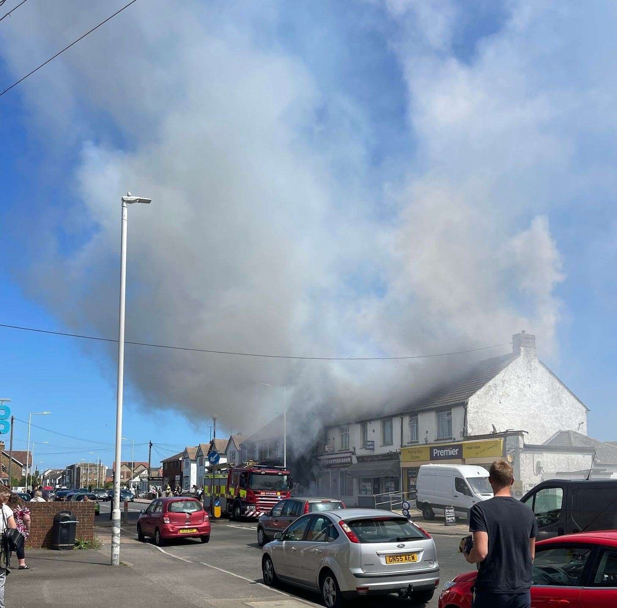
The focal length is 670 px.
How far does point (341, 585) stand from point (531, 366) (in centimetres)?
3085

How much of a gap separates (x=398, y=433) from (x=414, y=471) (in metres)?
2.88

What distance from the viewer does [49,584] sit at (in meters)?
10.8

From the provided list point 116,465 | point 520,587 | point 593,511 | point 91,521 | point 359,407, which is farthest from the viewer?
point 359,407

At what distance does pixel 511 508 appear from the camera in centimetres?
463

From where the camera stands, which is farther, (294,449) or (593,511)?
(294,449)

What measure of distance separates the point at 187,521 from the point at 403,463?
69.7ft

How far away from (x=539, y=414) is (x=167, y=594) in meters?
30.7

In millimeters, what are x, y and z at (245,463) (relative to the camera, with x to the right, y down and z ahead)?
(-3292, 8279, 34969)

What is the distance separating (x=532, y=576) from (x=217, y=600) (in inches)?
230

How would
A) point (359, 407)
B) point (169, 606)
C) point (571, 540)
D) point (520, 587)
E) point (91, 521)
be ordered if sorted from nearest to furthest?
point (520, 587)
point (571, 540)
point (169, 606)
point (91, 521)
point (359, 407)

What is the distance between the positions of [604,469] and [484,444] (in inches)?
209

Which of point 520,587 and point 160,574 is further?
point 160,574

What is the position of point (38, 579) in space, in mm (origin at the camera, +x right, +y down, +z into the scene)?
(-4572, 4662, 11391)

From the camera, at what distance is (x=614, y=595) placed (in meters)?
4.95

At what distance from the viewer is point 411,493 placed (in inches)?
1463

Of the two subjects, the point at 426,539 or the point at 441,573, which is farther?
the point at 441,573

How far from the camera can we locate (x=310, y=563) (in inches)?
399

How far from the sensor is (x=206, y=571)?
42.7 ft

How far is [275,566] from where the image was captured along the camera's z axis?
11305 mm

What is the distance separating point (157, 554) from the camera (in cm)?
1639

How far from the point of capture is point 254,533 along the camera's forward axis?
77.9ft

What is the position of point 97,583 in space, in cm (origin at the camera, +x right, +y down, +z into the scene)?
(-345, 458, 1102)
